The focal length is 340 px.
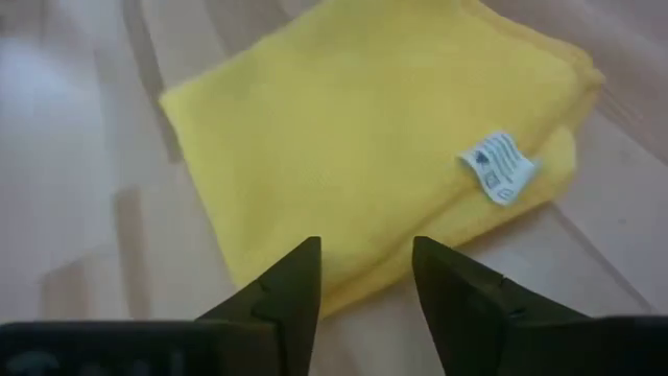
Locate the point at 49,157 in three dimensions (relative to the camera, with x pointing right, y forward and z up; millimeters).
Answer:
(-173, 204, 20)

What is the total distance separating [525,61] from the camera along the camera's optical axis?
0.135 metres

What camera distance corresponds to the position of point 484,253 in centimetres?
13.0

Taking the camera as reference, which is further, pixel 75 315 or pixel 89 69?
pixel 89 69

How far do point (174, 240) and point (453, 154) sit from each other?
130 millimetres

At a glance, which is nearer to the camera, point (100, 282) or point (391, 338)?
point (391, 338)

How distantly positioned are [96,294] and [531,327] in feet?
0.577

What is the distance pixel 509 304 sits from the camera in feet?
0.208

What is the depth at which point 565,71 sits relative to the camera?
129 millimetres

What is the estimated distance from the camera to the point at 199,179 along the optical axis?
0.143 metres

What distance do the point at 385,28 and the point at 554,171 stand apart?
9.6cm

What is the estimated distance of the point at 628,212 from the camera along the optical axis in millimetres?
126

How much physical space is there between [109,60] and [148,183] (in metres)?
0.122

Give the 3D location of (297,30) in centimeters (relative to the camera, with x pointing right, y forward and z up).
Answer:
(-1.8, 16.6, 7.8)

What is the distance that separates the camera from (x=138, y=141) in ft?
0.639

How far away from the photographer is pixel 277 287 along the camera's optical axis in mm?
70

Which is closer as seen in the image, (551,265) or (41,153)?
(551,265)
